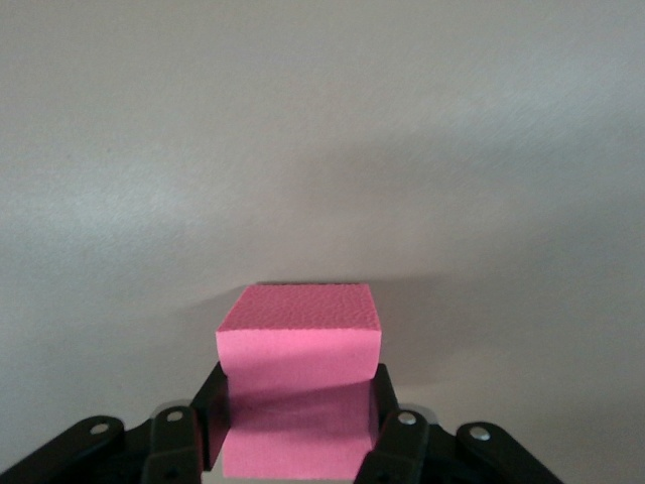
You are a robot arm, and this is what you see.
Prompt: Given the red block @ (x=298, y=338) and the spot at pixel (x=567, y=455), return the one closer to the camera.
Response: The red block @ (x=298, y=338)

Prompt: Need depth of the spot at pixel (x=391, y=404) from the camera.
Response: Around 12.7 cm

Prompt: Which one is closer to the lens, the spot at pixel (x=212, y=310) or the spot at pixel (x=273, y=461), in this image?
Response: The spot at pixel (x=273, y=461)

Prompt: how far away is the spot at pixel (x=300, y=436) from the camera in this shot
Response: Around 15.1 cm

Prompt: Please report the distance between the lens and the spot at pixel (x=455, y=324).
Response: Around 20.0 cm

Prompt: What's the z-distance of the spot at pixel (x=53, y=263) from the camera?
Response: Around 19.5 cm

